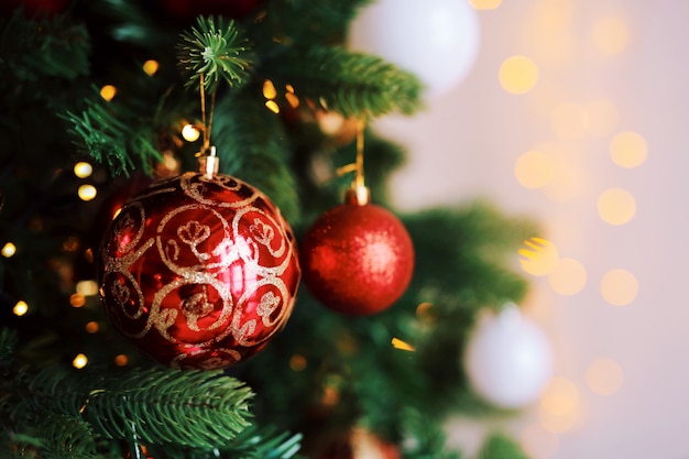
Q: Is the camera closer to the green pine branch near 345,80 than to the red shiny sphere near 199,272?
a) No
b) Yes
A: a) No
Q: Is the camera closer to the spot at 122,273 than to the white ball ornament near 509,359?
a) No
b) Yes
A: b) Yes
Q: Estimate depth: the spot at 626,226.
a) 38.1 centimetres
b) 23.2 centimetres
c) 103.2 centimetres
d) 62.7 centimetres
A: d) 62.7 centimetres
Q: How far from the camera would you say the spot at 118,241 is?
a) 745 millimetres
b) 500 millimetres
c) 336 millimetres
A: c) 336 millimetres
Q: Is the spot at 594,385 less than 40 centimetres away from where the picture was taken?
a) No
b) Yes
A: a) No
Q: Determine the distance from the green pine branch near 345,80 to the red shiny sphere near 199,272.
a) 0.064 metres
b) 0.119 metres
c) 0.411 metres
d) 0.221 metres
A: b) 0.119 metres
